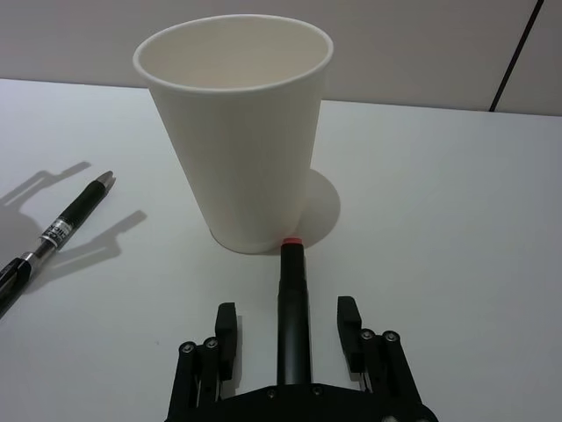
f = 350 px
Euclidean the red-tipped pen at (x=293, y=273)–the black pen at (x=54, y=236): 15 cm
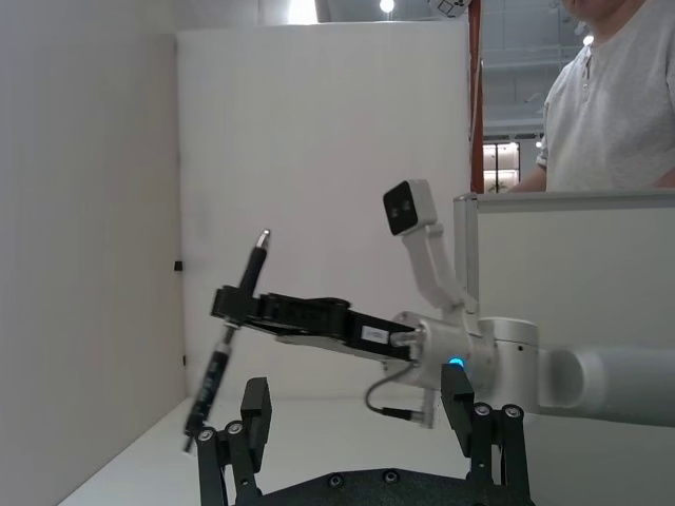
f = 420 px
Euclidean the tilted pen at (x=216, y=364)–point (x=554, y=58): 400 cm
